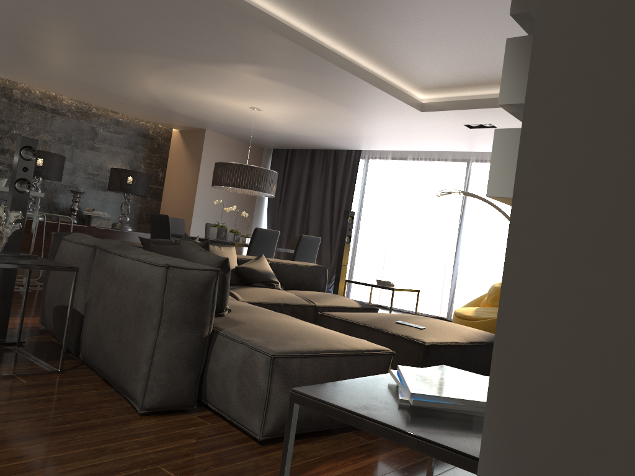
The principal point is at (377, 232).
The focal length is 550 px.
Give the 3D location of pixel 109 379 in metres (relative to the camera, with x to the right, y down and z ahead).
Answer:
(-1.34, 0.73, 2.72)

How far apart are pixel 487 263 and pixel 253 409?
6097 mm

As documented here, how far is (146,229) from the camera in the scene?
30.4 ft

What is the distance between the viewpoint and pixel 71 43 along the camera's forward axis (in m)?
5.40

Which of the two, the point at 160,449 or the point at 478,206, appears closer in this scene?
the point at 160,449

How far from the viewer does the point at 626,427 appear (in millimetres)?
493

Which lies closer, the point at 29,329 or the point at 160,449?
the point at 160,449

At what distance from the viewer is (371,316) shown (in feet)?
12.4

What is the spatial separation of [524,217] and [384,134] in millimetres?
7011

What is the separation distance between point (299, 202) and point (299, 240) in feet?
10.4

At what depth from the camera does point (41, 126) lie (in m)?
7.88

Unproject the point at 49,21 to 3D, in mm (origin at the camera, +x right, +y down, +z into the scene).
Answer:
(-2915, -1878, 4849)

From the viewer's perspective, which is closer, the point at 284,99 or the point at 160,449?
the point at 160,449

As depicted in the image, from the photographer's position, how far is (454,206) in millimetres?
8398

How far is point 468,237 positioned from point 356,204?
2109mm

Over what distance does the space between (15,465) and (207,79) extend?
4.90 m

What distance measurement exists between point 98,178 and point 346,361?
24.7 feet

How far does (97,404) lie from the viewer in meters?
2.47

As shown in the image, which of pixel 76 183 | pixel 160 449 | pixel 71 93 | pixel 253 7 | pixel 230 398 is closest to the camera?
pixel 160 449

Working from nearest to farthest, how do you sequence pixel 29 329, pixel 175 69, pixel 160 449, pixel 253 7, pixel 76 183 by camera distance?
pixel 160 449
pixel 29 329
pixel 253 7
pixel 175 69
pixel 76 183

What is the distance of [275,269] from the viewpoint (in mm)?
4958

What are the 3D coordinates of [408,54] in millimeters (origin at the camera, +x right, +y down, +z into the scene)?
(288, -1618, 4962)

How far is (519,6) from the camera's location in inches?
41.7
